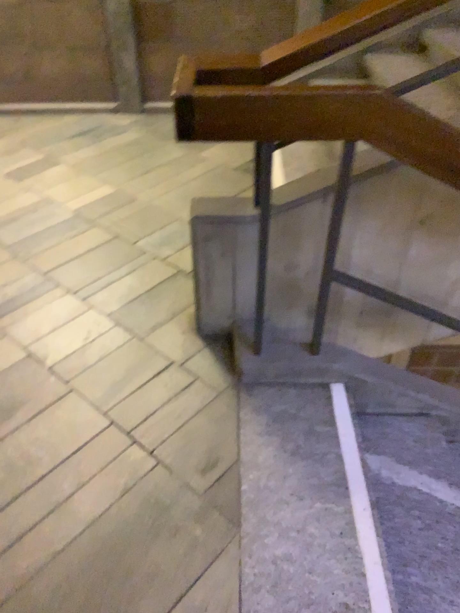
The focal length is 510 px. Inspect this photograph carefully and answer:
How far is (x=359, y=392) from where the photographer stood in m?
1.75

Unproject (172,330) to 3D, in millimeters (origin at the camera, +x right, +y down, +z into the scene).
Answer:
(-212, 114, 1922)

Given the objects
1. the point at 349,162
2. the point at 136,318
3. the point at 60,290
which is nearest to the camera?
the point at 349,162

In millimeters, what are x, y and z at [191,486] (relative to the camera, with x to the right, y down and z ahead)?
(-104, 518, 1425)

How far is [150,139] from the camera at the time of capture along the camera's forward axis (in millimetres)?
3367

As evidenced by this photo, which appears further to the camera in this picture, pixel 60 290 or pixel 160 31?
pixel 160 31

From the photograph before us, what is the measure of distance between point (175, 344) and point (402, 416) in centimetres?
85

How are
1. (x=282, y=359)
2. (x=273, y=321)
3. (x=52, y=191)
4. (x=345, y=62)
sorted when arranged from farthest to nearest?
(x=345, y=62) > (x=52, y=191) > (x=273, y=321) > (x=282, y=359)

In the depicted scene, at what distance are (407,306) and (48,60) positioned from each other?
299 cm

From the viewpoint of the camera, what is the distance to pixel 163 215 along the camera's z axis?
2.59 m

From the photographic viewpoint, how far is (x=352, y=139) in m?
1.27

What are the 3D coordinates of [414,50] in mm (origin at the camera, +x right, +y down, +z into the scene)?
(1114, -1500, 3078)

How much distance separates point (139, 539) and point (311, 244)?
984 mm

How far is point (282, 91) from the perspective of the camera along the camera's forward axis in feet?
3.88

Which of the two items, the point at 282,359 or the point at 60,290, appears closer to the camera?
the point at 282,359

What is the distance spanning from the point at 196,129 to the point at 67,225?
1.53m

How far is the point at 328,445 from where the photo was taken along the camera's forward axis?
5.01 feet

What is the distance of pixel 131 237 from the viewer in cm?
244

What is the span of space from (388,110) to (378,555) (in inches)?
46.0

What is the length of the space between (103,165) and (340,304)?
1.89 m

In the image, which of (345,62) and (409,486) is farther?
(345,62)

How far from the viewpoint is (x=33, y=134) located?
3496mm

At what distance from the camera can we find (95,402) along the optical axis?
1659mm
